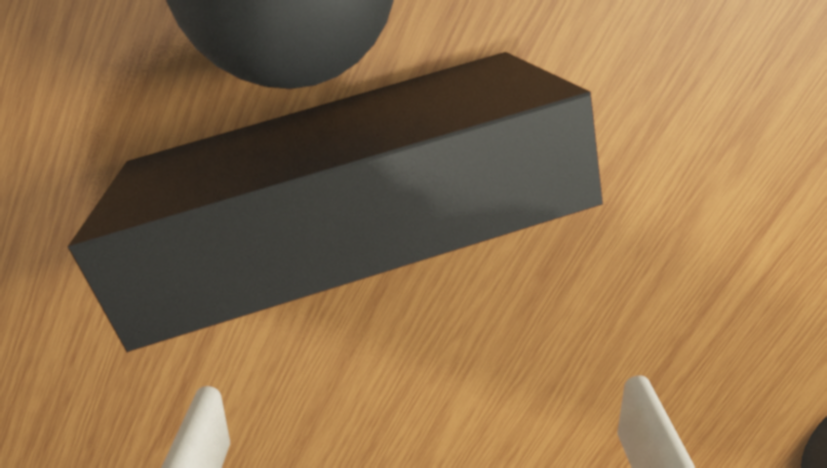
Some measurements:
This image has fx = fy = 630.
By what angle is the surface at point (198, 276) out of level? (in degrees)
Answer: 0 deg.
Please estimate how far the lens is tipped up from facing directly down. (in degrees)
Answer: 27 deg.
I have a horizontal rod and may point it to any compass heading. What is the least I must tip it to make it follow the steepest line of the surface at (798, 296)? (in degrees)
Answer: 0 deg.
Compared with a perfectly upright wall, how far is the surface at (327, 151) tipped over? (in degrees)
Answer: 0 deg.
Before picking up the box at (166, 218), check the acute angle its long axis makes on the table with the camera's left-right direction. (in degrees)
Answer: 14 deg.
